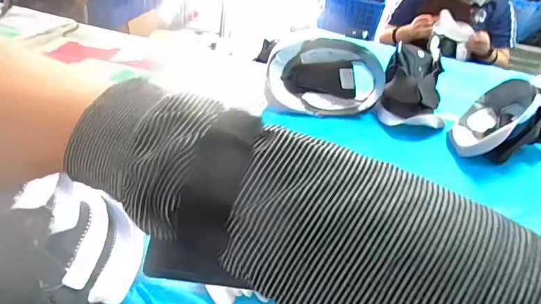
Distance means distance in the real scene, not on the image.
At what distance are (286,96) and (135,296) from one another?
0.525m

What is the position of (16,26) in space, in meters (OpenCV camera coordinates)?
(-0.755, -0.373, 1.157)

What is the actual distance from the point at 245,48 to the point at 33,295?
265.7 centimetres

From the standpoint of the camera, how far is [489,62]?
5.060ft

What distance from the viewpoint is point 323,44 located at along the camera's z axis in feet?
2.856

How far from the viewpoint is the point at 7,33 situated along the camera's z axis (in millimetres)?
1133

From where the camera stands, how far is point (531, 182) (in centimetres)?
74.9

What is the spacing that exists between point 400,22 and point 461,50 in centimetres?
28.1

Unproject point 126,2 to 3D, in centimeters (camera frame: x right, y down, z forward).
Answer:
(-84.5, -87.8, 228.1)

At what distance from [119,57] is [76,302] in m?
0.843

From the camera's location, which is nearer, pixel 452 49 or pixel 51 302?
pixel 51 302

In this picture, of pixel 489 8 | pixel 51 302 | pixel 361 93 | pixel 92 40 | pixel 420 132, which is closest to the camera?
pixel 51 302

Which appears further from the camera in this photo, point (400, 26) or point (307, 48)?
point (400, 26)

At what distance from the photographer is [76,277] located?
0.422 meters

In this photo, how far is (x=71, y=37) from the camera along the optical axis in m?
1.119

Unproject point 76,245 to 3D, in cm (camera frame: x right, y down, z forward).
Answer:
(-21.6, 10.4, 43.4)

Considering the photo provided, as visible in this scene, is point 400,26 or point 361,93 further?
point 400,26

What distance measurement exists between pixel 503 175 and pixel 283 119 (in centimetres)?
45.1

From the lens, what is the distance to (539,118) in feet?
2.532

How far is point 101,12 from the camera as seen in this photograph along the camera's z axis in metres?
2.107

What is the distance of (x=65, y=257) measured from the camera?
41.5cm

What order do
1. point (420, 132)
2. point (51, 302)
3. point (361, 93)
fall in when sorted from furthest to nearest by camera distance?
point (361, 93) → point (420, 132) → point (51, 302)

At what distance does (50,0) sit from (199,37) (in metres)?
1.248
